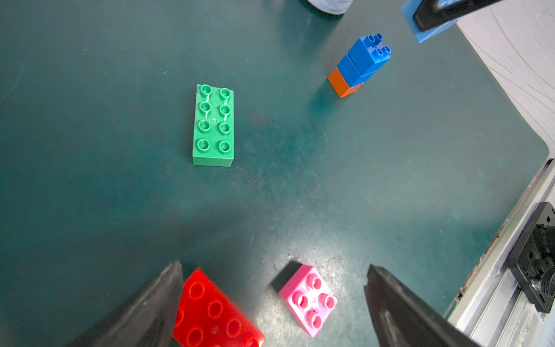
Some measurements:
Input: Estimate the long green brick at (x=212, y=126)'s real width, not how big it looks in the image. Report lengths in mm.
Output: roughly 30 mm
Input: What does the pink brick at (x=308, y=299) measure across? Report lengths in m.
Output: roughly 0.033 m
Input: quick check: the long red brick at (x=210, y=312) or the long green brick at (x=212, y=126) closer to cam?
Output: the long red brick
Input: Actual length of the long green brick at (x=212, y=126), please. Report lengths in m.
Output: roughly 0.065 m
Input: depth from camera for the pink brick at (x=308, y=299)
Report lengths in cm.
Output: roughly 13.8 cm
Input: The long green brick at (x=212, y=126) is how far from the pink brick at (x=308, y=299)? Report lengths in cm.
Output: roughly 14.2 cm
